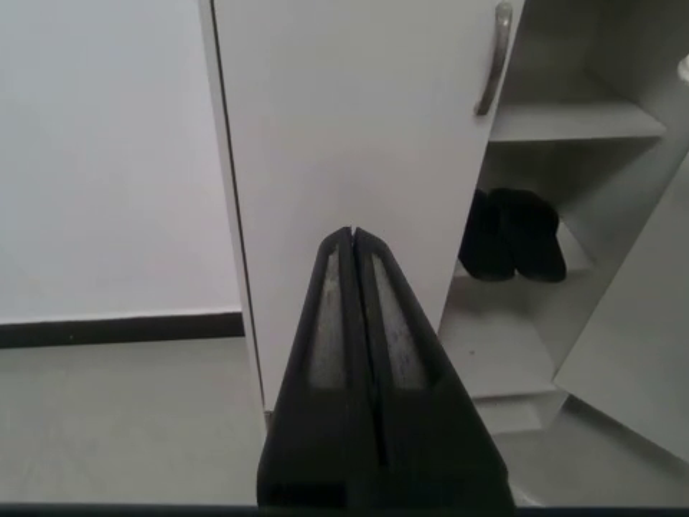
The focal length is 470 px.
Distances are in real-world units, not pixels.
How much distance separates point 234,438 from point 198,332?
0.237 m

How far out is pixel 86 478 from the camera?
2.524ft

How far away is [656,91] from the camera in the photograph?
57.5cm

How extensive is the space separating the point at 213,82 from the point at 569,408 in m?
0.892

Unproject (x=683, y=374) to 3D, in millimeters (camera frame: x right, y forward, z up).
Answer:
(445, 644, -152)

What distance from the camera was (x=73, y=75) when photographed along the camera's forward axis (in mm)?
619

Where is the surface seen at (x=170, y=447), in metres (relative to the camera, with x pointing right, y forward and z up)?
(-0.312, 0.817, -0.337)

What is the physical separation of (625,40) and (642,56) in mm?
43

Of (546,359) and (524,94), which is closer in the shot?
(524,94)

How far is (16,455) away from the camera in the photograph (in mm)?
787

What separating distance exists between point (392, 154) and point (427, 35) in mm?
106

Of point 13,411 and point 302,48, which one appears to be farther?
point 13,411

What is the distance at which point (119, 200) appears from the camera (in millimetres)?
750

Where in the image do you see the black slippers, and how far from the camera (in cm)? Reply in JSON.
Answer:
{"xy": [510, 236], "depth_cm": 72.0}

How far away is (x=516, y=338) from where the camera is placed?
0.862 meters

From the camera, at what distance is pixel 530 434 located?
89.4 centimetres

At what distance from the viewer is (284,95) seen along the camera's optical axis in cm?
39.4
